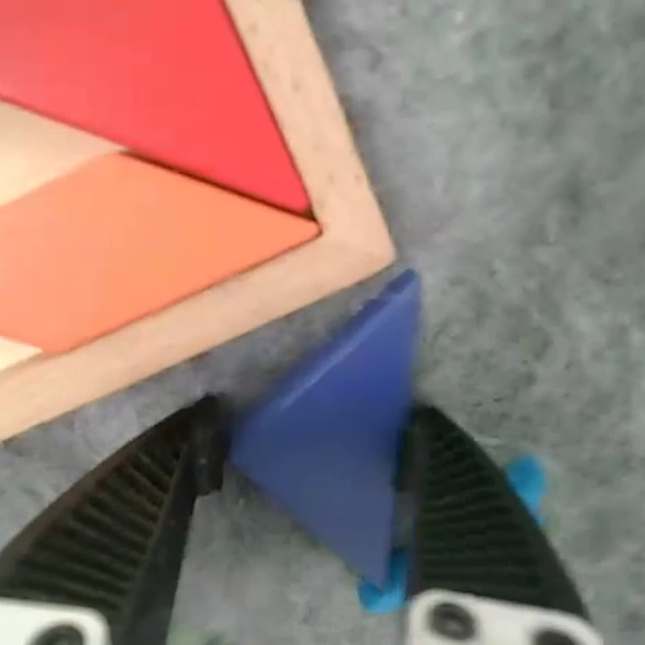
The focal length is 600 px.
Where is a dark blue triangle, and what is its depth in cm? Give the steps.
Location: (333, 402)
Edges: (251, 409), (401, 428)
Size in pixels = sqrt((401 - 251)**2 + (428 - 409)**2) = 151 px
Actual size ~ 2.7 cm
Depth = focal length * actual size / size in pixels = 600 * 2.7 / 151 = 10.7 cm
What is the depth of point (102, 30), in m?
0.09
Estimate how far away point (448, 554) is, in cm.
8.5
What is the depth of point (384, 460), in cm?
11.2
